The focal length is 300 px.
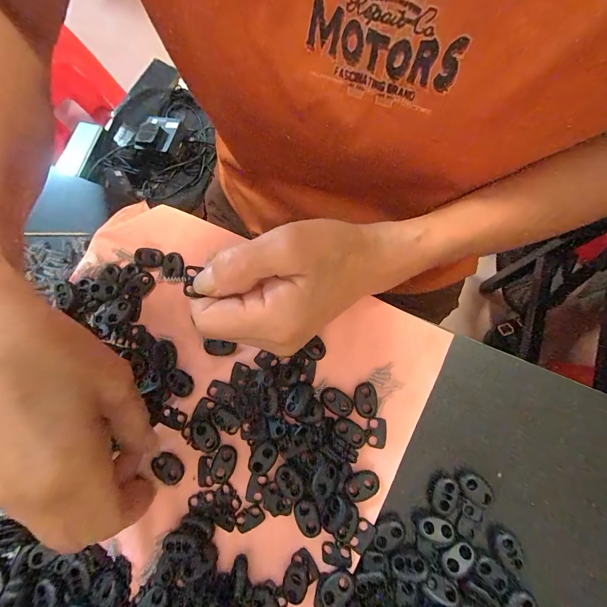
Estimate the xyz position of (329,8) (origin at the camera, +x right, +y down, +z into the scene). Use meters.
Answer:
(0.014, -0.158, 0.162)

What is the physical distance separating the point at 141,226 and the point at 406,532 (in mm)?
272

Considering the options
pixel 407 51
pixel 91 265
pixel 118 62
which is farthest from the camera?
pixel 118 62

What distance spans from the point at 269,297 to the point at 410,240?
0.297ft

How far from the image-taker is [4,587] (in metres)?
0.172

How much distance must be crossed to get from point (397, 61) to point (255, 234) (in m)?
0.256

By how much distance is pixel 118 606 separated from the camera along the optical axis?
0.171 meters

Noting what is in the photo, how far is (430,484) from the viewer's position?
0.616 feet

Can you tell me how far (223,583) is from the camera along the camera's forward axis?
0.577ft

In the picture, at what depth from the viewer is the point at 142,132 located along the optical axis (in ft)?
1.790

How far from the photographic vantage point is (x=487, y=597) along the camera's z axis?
6.54 inches

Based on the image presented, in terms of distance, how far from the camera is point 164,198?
1.845ft

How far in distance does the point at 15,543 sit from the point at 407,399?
25.6cm

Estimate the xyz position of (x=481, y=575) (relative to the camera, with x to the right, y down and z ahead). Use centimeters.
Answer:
(10.0, 15.3, 17.0)

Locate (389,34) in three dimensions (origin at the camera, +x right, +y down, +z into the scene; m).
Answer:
(0.045, -0.140, 0.157)

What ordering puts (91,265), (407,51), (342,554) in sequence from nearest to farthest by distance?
(407,51), (342,554), (91,265)

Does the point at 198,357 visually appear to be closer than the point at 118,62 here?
Yes

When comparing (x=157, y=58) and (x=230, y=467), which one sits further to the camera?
(x=157, y=58)

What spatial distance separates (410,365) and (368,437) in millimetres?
54

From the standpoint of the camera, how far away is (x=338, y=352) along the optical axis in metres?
0.210

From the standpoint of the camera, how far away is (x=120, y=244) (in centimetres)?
22.9

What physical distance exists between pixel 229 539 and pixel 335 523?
6.6cm

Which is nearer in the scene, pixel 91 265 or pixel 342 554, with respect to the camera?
pixel 342 554
